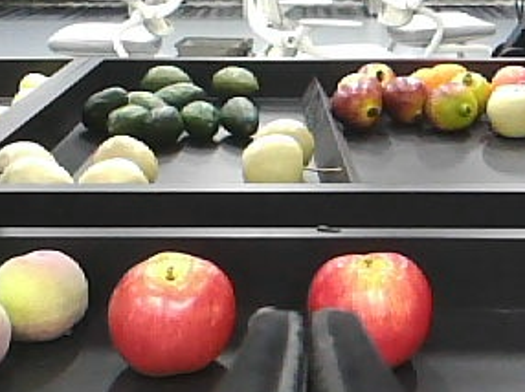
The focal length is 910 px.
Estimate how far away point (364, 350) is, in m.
0.103
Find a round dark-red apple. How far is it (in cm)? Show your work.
Pixel: (384, 288)
Opposite edges: (328, 262), (429, 332)
Apparent span = sqrt((429 - 328)**2 + (332 - 262)**2) = 123 px
Physical span ~ 9.5 cm
Depth = focal length * physical span / apparent span = 910 * 9.5 / 123 = 70.3 cm
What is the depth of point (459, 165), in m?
1.215
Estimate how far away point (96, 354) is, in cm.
74.6
